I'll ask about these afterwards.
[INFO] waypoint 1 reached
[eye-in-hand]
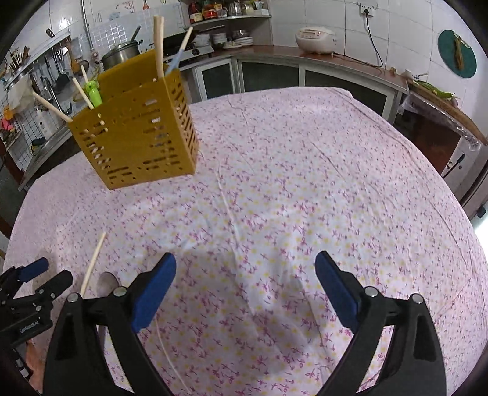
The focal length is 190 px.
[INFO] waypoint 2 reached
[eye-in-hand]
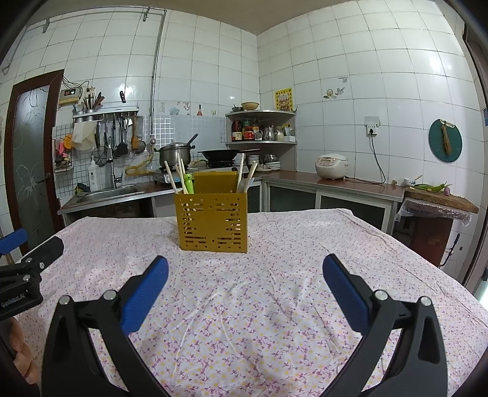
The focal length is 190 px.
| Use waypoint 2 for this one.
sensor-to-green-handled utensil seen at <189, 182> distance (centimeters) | 43.1 |
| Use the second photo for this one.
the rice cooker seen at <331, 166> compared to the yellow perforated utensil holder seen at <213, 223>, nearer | yellow perforated utensil holder |
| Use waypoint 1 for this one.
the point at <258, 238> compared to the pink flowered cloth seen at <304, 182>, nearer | point at <258, 238> |
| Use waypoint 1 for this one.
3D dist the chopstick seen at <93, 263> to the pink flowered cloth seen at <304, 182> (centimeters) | 27.6 |
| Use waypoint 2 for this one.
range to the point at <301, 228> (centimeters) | 50.0 |
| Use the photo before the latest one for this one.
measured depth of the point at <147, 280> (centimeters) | 8.0 |
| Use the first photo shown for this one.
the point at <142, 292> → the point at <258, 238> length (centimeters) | 11.8 |
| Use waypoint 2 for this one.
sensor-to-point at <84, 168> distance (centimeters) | 110.0 |
